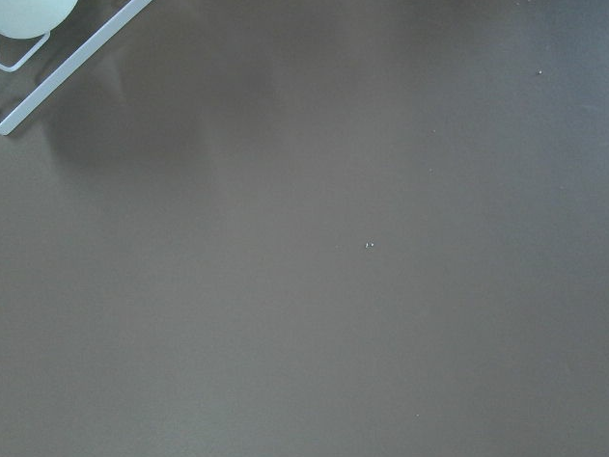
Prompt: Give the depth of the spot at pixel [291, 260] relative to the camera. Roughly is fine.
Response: Roughly 34 cm.

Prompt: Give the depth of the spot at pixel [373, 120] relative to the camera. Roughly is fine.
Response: Roughly 33 cm.

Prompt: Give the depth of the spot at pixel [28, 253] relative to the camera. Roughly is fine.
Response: Roughly 35 cm.

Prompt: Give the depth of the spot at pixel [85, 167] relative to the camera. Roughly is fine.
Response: Roughly 35 cm.

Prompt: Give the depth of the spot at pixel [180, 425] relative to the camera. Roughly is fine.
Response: Roughly 35 cm.

